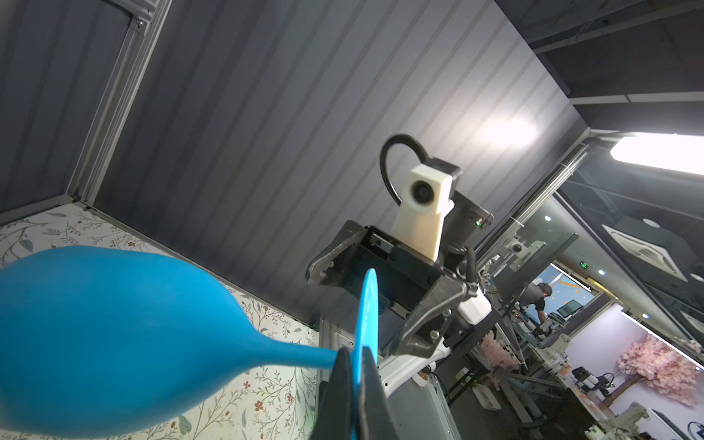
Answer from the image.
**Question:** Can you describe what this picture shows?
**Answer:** A gripper holds the narrow end of a shiny, rounded blue object over a floral-patterned surface, with a ridged grey wall, another robotic device and a busy workspace behind it.

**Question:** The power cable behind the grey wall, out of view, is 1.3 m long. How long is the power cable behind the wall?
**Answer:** 1.3 m

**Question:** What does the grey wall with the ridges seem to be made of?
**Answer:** It looks like it is made of metal panels.

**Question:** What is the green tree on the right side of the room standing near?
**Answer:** The tree is pink, not green; it's near a pale wall.

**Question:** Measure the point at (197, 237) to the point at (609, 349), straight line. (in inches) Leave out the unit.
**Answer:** 158.3

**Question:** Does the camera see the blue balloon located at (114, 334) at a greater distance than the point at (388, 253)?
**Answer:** no

